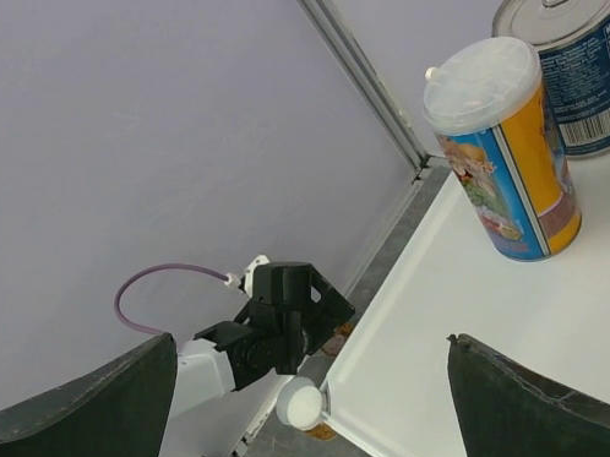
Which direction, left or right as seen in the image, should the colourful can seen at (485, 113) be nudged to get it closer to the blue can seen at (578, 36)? right
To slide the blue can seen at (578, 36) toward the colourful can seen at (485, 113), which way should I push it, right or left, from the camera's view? left
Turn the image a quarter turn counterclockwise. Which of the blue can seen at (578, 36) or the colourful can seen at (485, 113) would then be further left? the blue can
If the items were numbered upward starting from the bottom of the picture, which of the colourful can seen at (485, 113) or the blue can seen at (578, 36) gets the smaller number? the colourful can
